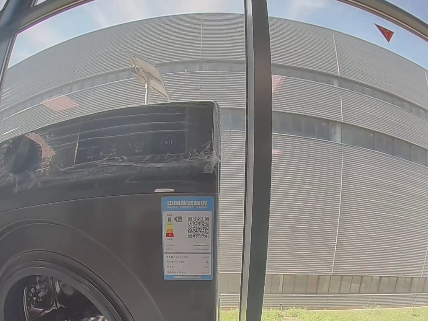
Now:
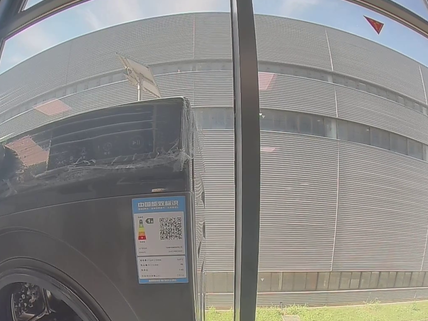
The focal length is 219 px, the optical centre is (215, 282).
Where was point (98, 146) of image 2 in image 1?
[129, 144]
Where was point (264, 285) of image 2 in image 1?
[270, 286]
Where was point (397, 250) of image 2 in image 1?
[400, 256]
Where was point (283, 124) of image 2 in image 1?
[288, 127]
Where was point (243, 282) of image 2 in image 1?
[251, 283]
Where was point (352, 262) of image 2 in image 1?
[357, 266]
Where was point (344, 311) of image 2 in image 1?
[347, 314]
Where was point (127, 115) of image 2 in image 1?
[159, 115]
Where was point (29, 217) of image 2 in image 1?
[52, 210]
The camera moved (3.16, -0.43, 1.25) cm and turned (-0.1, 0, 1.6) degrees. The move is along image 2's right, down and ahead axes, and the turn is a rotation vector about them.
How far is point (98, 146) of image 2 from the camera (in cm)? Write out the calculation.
In image 1: (129, 144)
Lens distortion: too large to triangulate
Depth by eye ≈ 22.6 cm
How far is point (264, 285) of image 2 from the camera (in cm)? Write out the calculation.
In image 1: (270, 286)
Lens distortion: small
Without the rotation = (270, 286) rotated by (0.1, 0, -1.6) degrees = (270, 284)
Shift in x = 270 - 264 = 6 px, too small to triangulate
Depth by eye ≈ 101.6 cm
